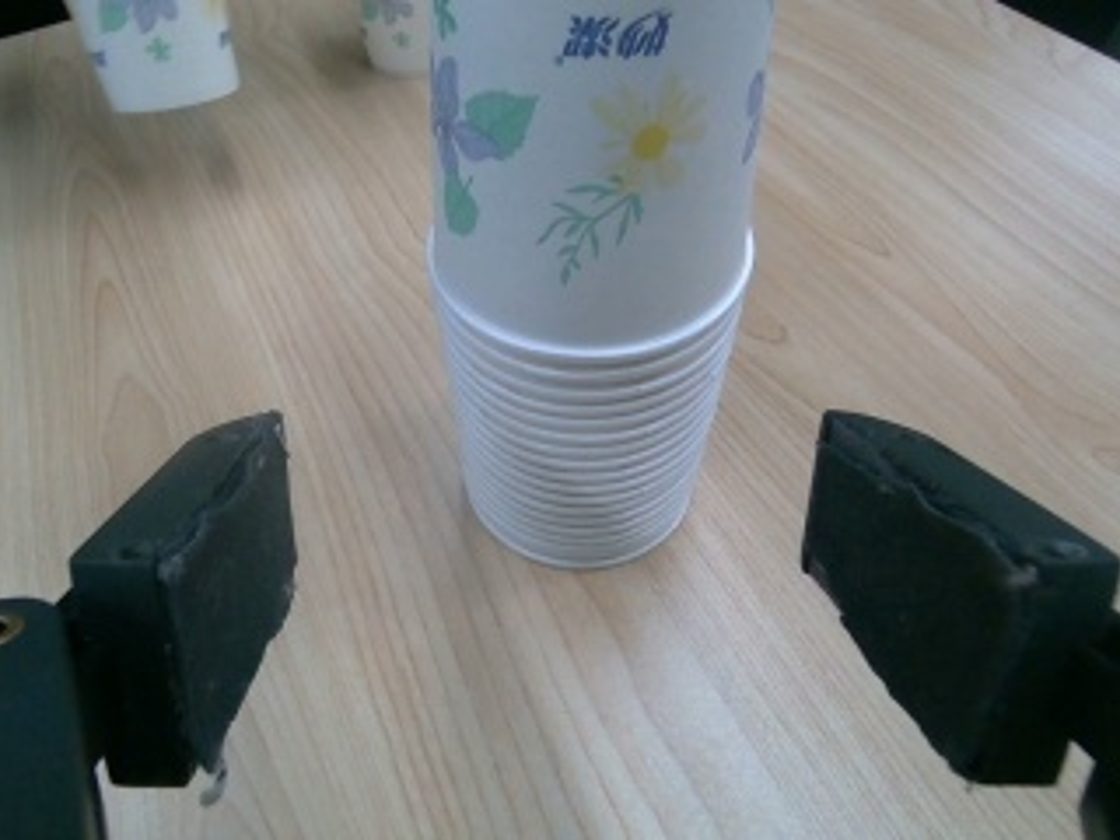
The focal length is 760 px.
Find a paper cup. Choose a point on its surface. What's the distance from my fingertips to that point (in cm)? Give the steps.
Where the fingertips would meet: pixel (548, 463), depth ≈ 11.2 cm
Paper cup: pixel (159, 43), depth ≈ 28.8 cm
Forward = object depth − fingertip depth = 28.8 − 11.2 = 17.6 cm
Right of the fingertips ≈ -13.4 cm
Down from the fingertips ≈ -15.0 cm
Straight-line distance = √(forward² + right² + down²) = √(17.6² + (-13.4)² + (-15.0)²) = 26.7 cm
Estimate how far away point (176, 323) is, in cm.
29.9
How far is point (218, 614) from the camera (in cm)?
7.5
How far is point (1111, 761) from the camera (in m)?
0.064
